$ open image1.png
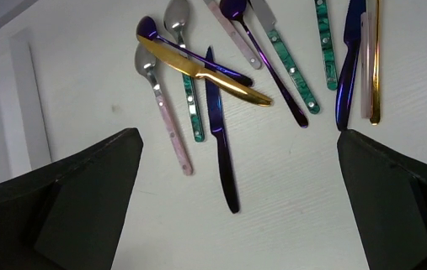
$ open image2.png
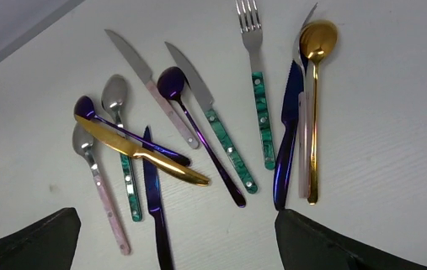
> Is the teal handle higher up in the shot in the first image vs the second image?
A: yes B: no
A
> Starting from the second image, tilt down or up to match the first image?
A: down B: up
A
